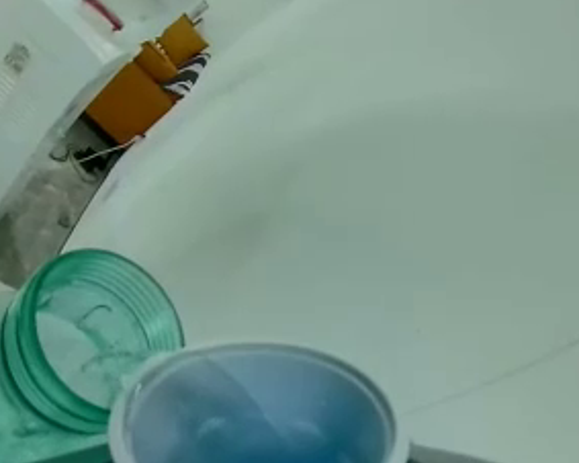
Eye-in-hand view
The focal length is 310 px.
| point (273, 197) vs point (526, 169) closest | Point (526, 169) |
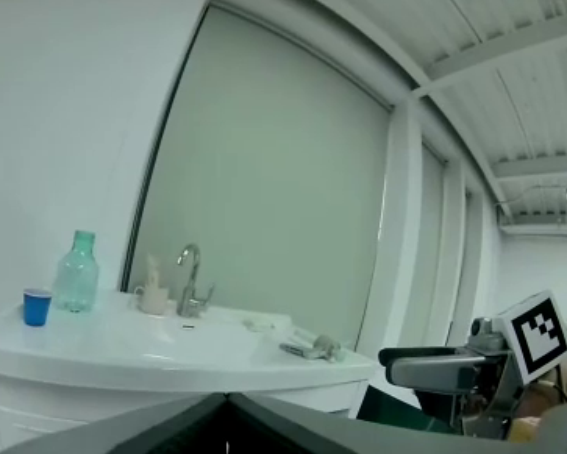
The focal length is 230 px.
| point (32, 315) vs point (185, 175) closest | Point (32, 315) |
